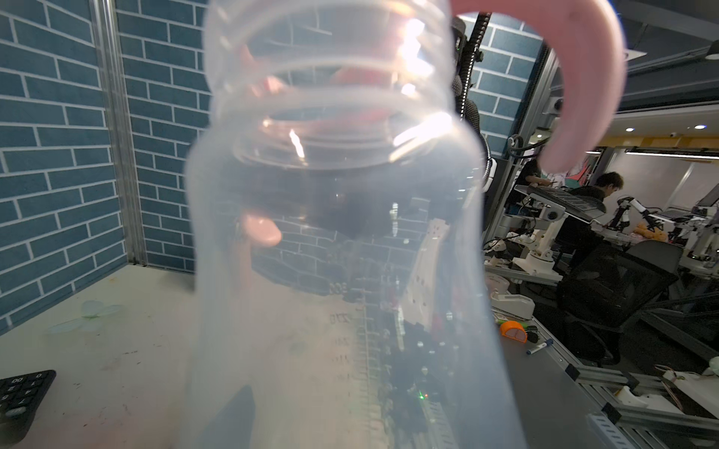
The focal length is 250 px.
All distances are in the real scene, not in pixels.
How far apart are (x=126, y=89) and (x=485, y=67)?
877mm

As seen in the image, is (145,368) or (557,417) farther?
(557,417)

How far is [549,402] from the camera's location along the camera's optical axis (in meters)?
0.551

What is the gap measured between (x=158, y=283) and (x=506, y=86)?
3.335 feet

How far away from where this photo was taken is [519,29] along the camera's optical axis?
0.586 meters

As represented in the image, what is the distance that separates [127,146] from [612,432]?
1254 mm

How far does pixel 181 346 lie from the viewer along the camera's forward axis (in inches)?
19.94

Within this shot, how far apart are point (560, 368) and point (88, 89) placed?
132.5 cm

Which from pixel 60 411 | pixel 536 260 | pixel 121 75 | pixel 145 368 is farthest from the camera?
pixel 536 260

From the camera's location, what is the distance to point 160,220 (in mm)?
712

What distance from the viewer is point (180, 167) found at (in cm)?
66.6

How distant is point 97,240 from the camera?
0.652m

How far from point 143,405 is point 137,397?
2.0 centimetres

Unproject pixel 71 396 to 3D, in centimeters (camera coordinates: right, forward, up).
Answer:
(-43.4, 38.8, -22.6)

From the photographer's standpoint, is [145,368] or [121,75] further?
[121,75]

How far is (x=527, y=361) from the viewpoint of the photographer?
66.0 cm

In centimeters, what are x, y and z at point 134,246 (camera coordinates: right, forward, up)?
(-62.8, 73.2, -1.4)

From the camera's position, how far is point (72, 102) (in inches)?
21.77

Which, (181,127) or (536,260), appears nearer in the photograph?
(181,127)

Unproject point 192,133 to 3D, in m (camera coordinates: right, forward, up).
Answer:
(-0.404, 0.641, 0.257)

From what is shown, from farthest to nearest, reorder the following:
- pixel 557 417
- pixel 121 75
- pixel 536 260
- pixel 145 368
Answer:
pixel 536 260, pixel 121 75, pixel 557 417, pixel 145 368

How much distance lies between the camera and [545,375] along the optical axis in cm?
62.6

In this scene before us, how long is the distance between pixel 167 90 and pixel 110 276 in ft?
1.544
